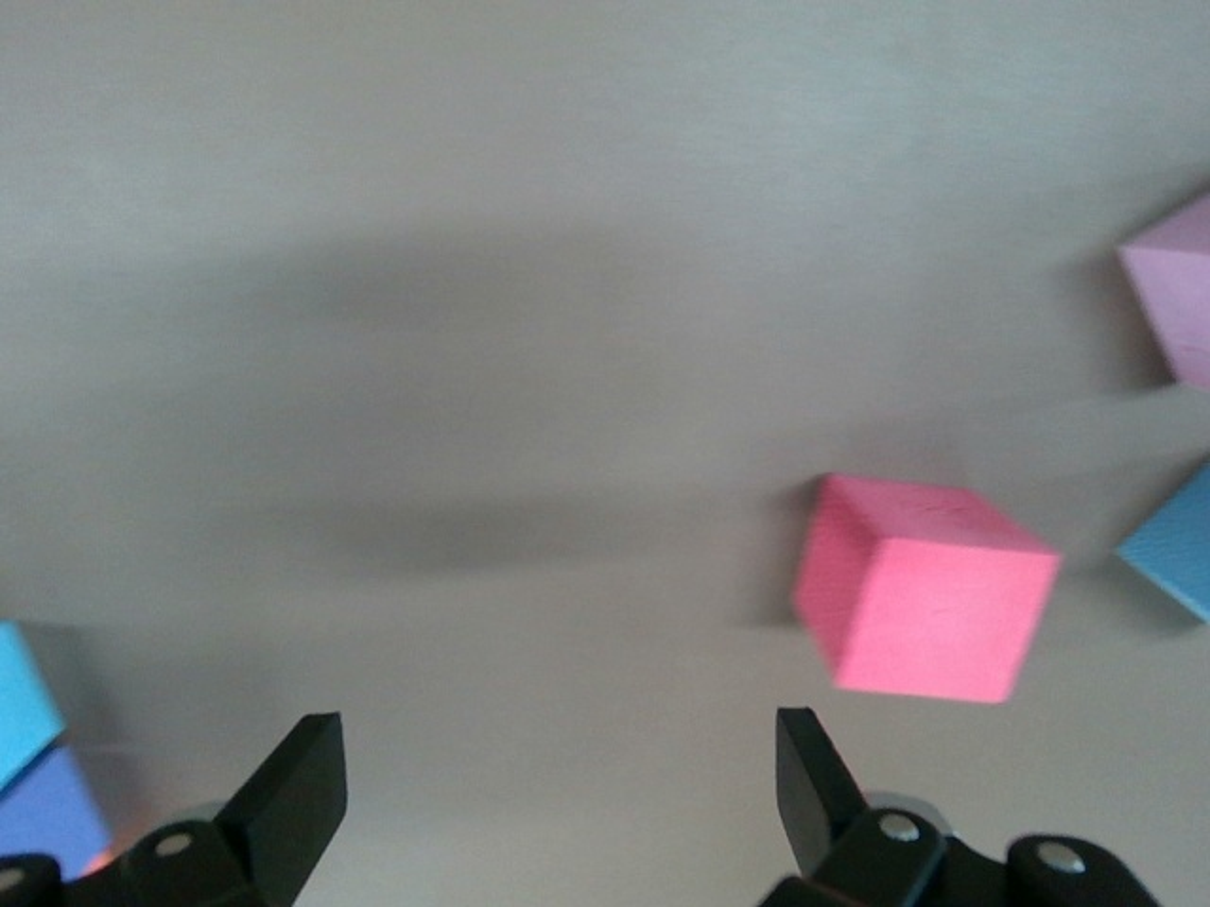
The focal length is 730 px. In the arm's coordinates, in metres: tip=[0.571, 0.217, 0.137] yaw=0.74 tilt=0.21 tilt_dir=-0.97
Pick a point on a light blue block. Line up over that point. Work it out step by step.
Light blue block: pixel (31, 722)
Spot straight below the gripper: (588, 495)
Error right in the image ≈ -0.251 m
Error up in the image ≈ -0.106 m
Image right, in the arm's axes = (cos(yaw), sin(yaw)) = (cos(0.74), sin(0.74)) = (0.738, 0.674)
Image up, in the arm's axes = (-sin(yaw), cos(yaw)) = (-0.674, 0.738)
Move = error right × image right + error up × image up = -0.251 × (0.738, 0.674) + (-0.106) × (-0.674, 0.738) = (-0.114, -0.247) m
Goal = tip + move = (0.571, 0.217) + (-0.114, -0.247) = (0.457, -0.030) m
Distance to move = √((-0.114)² + (-0.247)²) = 0.272 m
Already lined up (within 0.02 m)? 0.272 ≥ 0.02, so no
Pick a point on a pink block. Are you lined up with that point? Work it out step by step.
Pink block: pixel (921, 590)
Spot straight below the gripper: (588, 495)
Error right in the image ≈ 0.115 m
Error up in the image ≈ -0.015 m
Image right, in the arm's axes = (cos(yaw), sin(yaw)) = (cos(0.74), sin(0.74)) = (0.738, 0.674)
Image up, in the arm's axes = (-sin(yaw), cos(yaw)) = (-0.674, 0.738)
Move = error right × image right + error up × image up = 0.115 × (0.738, 0.674) + (-0.015) × (-0.674, 0.738) = (0.095, 0.066) m
Goal = tip + move = (0.571, 0.217) + (0.095, 0.066) = (0.666, 0.283) m
Distance to move = √(0.095² + 0.066²) = 0.116 m
Lined up (within 0.02 m)? 0.116 ≥ 0.02, so no
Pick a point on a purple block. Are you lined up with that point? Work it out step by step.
Purple block: pixel (48, 811)
Spot straight below the gripper: (588, 495)
Error right in the image ≈ -0.249 m
Error up in the image ≈ -0.149 m
Image right, in the arm's axes = (cos(yaw), sin(yaw)) = (cos(0.74), sin(0.74)) = (0.738, 0.674)
Image up, in the arm's axes = (-sin(yaw), cos(yaw)) = (-0.674, 0.738)
Move = error right × image right + error up × image up = -0.249 × (0.738, 0.674) + (-0.149) × (-0.674, 0.738) = (-0.083, -0.278) m
Goal = tip + move = (0.571, 0.217) + (-0.083, -0.278) = (0.488, -0.061) m
Distance to move = √((-0.083)² + (-0.278)²) = 0.290 m
Lined up (within 0.02 m)? 0.290 ≥ 0.02, so no
